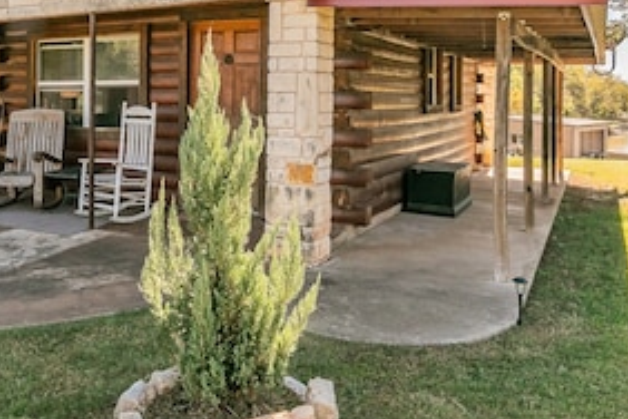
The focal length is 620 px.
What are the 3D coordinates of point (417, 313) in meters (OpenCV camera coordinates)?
(0.70, 0.73, 5.16)

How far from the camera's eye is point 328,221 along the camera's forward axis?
6.31 m

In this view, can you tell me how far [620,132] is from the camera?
31726 mm

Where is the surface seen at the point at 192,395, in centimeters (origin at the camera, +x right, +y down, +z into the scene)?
(-61, 88, 315)

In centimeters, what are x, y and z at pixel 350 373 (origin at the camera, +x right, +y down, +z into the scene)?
(16, 92, 401)

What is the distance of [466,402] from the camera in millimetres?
3840

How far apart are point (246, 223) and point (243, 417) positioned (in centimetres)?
91

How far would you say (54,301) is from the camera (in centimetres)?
478

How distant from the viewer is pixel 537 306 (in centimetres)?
570

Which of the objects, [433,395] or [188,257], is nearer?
[188,257]

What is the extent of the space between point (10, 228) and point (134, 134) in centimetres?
198

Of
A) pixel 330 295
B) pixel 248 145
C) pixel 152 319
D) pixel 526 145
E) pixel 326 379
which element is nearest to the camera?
pixel 248 145

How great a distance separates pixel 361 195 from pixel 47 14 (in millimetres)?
4264

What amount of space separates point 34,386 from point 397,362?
2174 mm

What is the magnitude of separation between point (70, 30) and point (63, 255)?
3.87 metres

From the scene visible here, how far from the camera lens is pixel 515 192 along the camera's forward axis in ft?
38.8

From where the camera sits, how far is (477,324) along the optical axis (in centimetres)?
502

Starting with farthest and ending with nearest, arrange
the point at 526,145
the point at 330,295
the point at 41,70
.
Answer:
the point at 41,70 > the point at 526,145 > the point at 330,295

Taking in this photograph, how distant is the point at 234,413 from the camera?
3153 millimetres

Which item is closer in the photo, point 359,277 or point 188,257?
point 188,257

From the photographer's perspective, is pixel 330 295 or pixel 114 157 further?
pixel 114 157

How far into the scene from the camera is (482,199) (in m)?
11.1

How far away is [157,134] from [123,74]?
40.8 inches
